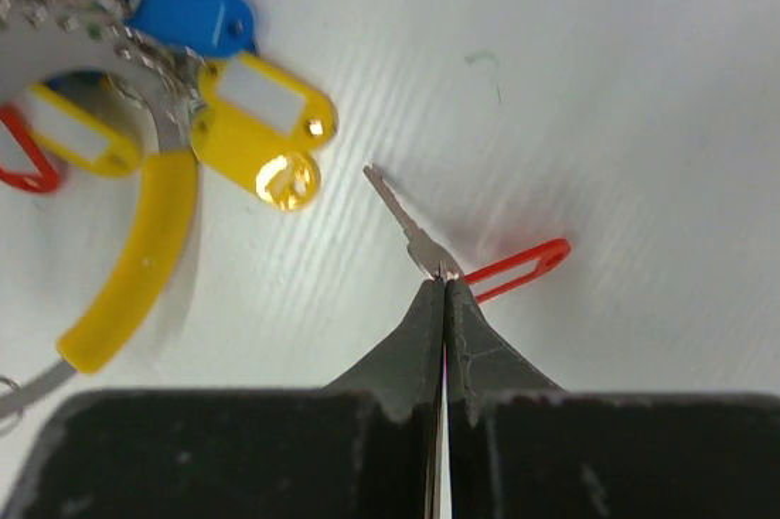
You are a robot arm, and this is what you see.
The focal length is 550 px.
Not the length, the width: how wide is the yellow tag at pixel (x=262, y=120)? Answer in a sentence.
To fit around the yellow tag at pixel (x=262, y=120), the fingers should spread 0.043 m.

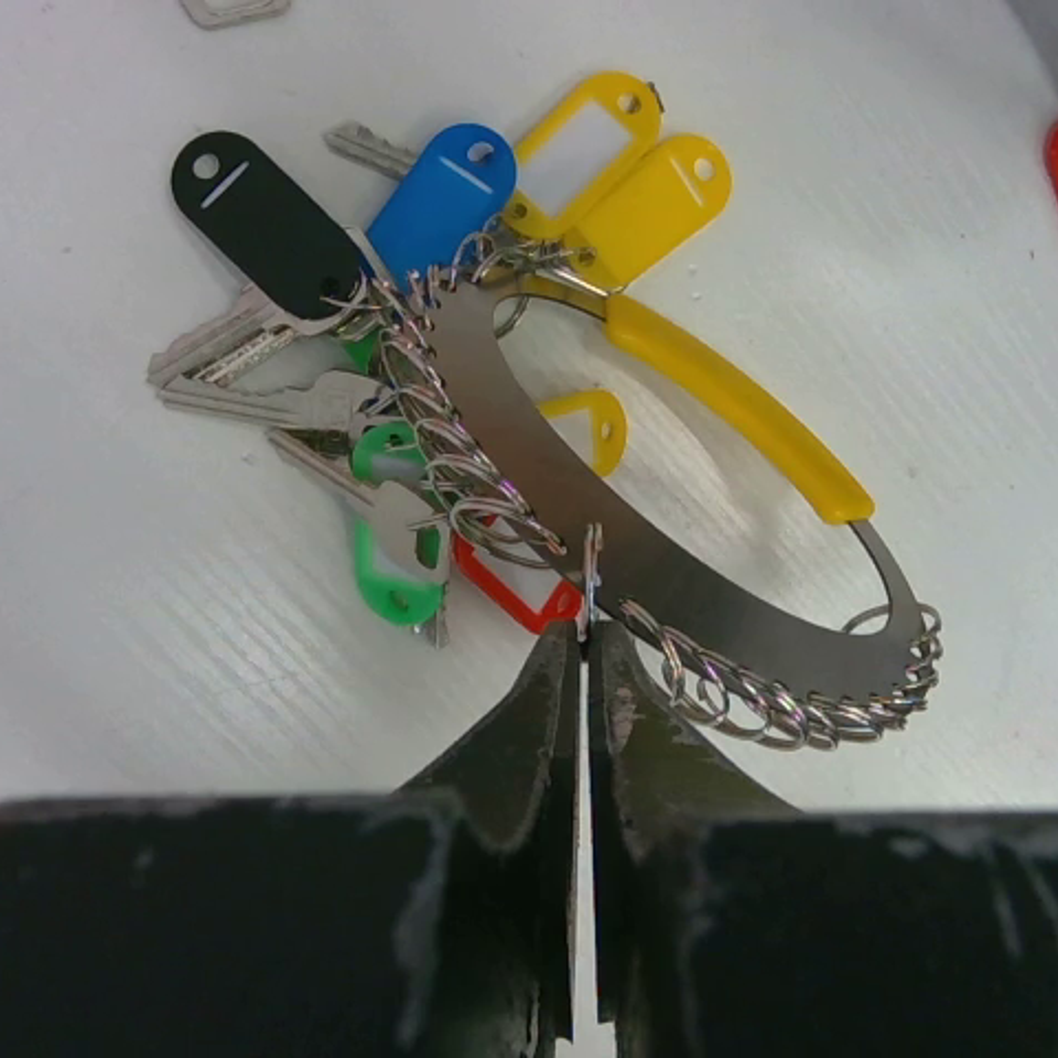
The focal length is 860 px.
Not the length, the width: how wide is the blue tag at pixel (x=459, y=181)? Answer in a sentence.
To fit around the blue tag at pixel (x=459, y=181), the fingers should spread 0.019 m.

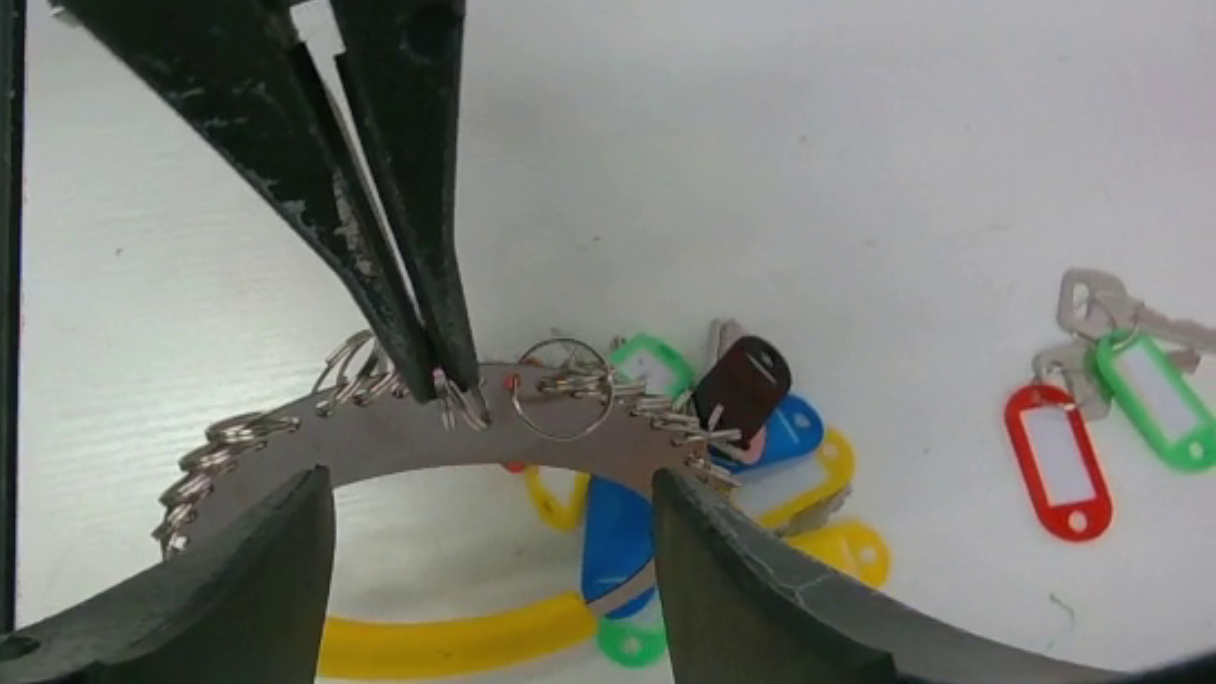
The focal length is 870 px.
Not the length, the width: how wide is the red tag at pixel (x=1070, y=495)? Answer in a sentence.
To fit around the red tag at pixel (x=1070, y=495), the fingers should spread 0.023 m.

